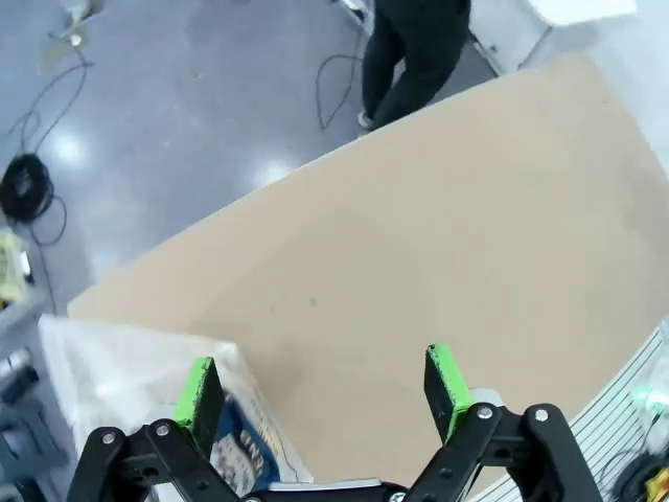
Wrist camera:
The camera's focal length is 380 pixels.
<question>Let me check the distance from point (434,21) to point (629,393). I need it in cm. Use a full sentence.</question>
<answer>The Euclidean distance from point (434,21) to point (629,393) measures 105 centimeters.</answer>
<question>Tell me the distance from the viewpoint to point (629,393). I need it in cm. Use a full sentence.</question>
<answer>Point (629,393) is at a depth of 67 centimeters.</answer>
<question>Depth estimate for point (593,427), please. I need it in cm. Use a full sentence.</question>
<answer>In camera coordinates, point (593,427) has a depth of 66 centimeters.</answer>
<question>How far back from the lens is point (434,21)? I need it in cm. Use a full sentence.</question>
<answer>From the lens, point (434,21) is about 82 centimeters away.</answer>
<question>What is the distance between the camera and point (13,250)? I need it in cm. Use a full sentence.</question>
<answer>Point (13,250) has a depth from the camera of 126 centimeters.</answer>
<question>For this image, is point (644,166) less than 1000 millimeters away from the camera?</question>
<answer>yes</answer>
